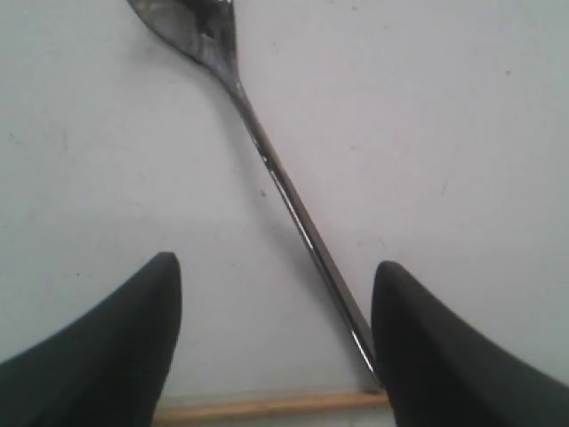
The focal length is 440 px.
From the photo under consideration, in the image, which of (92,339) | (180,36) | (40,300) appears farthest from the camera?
(40,300)

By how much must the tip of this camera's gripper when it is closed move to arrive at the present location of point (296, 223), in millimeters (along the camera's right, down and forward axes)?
(6, -20, 55)

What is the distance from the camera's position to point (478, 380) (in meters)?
0.072

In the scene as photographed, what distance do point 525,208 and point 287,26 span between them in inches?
5.24

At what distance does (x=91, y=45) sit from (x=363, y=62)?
0.312 ft

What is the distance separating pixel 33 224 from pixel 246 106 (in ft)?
0.282

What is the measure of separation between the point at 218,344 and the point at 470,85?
0.148 meters

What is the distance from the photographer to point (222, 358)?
0.187m

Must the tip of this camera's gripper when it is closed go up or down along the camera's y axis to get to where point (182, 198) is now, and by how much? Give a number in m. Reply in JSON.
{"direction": "up", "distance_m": 0.031}

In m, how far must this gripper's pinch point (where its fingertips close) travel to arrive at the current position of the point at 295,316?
0.070

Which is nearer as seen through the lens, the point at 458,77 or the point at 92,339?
the point at 92,339

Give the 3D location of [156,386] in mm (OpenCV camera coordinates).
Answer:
(-26, 39, 90)

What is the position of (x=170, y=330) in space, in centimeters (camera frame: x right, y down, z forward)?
(-2.5, 3.0, 9.9)

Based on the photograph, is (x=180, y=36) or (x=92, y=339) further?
(x=180, y=36)

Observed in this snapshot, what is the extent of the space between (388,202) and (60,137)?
0.126 m

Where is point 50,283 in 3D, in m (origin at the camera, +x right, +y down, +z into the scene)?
(-0.086, 0.032, 0.163)

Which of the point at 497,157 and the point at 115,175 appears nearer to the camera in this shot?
the point at 115,175

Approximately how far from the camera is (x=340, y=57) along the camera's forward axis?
0.534ft

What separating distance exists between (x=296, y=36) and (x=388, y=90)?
0.041 m

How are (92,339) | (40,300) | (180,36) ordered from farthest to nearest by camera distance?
1. (40,300)
2. (180,36)
3. (92,339)

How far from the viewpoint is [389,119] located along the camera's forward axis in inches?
6.83

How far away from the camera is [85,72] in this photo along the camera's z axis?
0.146 meters

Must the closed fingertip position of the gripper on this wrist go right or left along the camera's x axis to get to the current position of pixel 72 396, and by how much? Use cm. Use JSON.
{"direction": "left", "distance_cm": 3.0}

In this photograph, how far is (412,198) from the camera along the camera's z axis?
0.608 feet

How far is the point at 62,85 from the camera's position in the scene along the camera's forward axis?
146mm

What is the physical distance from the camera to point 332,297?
0.183 m

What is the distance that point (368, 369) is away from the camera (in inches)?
7.91
